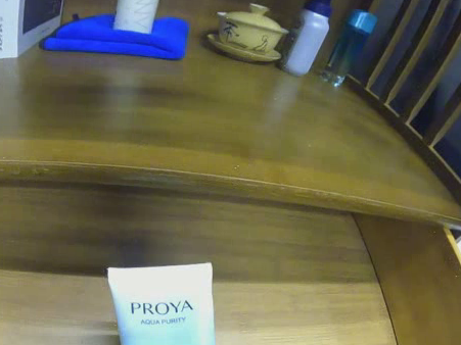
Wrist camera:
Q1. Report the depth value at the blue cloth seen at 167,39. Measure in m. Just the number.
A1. 0.31

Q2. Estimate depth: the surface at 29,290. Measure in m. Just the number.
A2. 0.19

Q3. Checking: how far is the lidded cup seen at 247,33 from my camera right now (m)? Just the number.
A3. 0.34

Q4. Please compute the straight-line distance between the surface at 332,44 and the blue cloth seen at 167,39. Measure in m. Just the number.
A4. 0.26

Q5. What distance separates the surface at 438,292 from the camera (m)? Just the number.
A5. 0.24

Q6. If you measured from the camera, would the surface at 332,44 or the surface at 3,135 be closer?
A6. surface at 3,135

